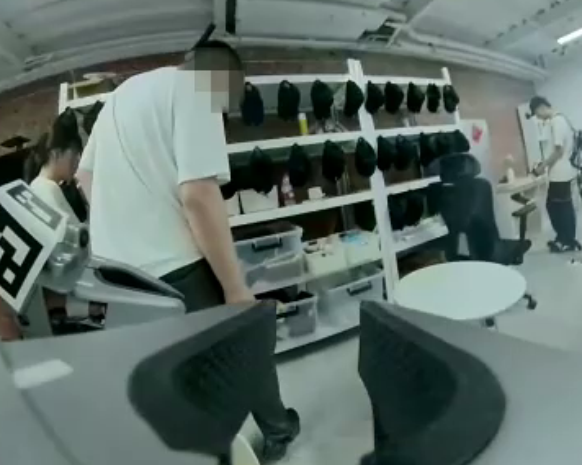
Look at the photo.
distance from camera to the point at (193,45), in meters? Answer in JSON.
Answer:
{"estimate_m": 1.68}
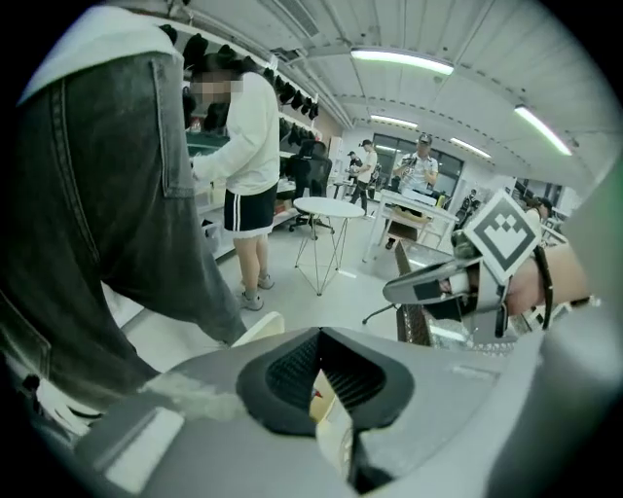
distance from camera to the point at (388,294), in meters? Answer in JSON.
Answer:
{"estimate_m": 0.17}
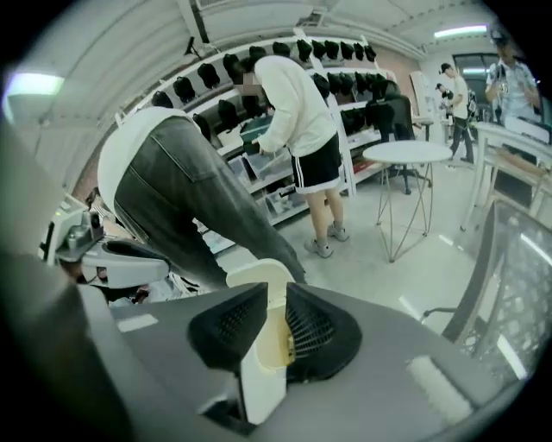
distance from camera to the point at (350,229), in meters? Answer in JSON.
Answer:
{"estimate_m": 1.08}
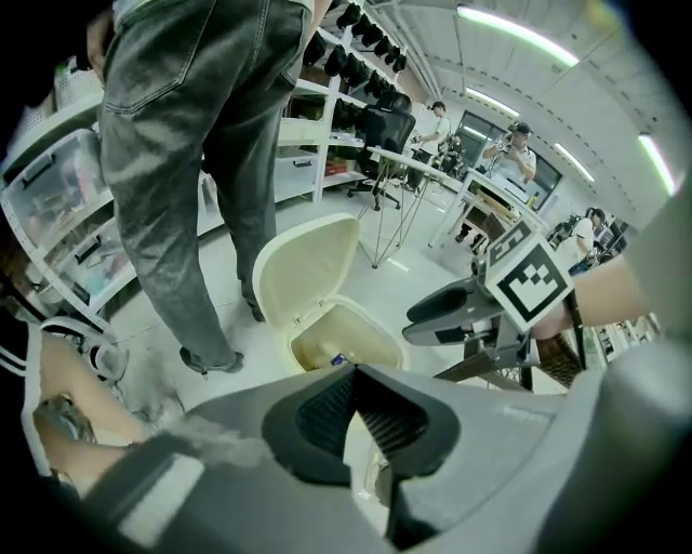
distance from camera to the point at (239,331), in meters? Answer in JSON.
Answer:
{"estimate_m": 0.66}
